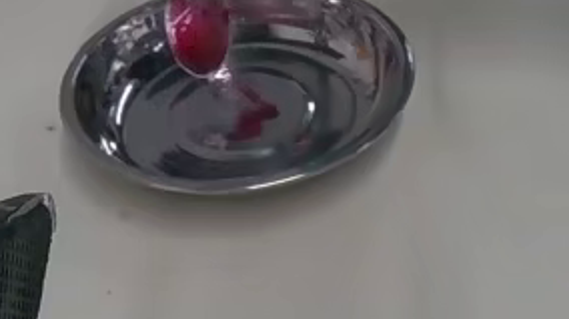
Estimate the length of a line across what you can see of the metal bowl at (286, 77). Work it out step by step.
Physical size ≈ 13.4 cm
Edges: (68, 126), (409, 50)
Size in pixels = √((409 - 68)² + (126 - 50)²) = 349 px
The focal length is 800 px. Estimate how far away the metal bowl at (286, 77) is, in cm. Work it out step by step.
Distance = focal length × physical size / size in pixels = 800 × 13.4 / 349 = 30.7 cm
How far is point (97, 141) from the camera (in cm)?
29.9
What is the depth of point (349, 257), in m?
0.265
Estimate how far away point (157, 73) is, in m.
0.346
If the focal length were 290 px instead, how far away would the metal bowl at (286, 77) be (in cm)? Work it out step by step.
Distance = focal length × physical size / size in pixels = 290 × 13.4 / 349 = 11.1 cm
